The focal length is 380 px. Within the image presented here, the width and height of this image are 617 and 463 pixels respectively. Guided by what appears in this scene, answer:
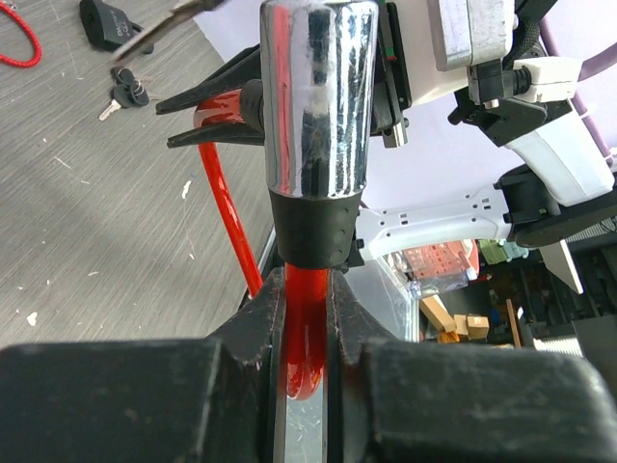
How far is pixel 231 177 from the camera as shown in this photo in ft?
1.910

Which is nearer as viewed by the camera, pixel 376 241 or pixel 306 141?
pixel 306 141

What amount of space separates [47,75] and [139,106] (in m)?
0.102

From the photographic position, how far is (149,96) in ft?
1.610

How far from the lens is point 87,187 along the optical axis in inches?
15.09

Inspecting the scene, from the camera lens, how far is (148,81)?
497 mm

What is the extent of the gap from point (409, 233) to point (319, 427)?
453 mm

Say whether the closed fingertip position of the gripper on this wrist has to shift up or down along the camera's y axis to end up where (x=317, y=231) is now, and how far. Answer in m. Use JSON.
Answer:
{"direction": "up", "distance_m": 0.018}

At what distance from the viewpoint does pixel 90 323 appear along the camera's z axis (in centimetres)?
34.7

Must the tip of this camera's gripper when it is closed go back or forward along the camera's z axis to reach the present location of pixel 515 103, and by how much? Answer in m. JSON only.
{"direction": "forward", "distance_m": 0.101}

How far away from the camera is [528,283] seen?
4.420 m

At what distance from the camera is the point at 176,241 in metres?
0.458

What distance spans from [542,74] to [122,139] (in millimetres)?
426

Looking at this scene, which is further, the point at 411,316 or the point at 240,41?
the point at 411,316

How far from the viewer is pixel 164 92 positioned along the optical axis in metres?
0.515

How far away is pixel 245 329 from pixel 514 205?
1.523 ft

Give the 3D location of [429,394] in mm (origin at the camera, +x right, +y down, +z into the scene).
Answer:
(10, 14, 32)

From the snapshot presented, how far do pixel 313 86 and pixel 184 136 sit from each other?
0.504 feet

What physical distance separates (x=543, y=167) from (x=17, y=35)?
536 mm

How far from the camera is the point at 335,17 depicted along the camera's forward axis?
2.78 inches

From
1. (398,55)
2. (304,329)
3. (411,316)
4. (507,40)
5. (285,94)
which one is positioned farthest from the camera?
(411,316)

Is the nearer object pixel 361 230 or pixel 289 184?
pixel 289 184

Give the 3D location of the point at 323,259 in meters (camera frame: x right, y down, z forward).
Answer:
(0.004, 0.007, 0.100)

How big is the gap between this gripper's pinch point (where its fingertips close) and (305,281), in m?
0.045

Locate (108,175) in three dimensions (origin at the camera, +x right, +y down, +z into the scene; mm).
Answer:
(-218, -63, 408)

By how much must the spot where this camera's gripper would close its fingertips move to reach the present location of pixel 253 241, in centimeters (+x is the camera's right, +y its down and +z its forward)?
(-8.3, -0.4, 42.9)

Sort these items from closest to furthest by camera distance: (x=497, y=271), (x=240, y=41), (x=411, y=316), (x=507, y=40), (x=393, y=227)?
1. (x=507, y=40)
2. (x=393, y=227)
3. (x=240, y=41)
4. (x=411, y=316)
5. (x=497, y=271)
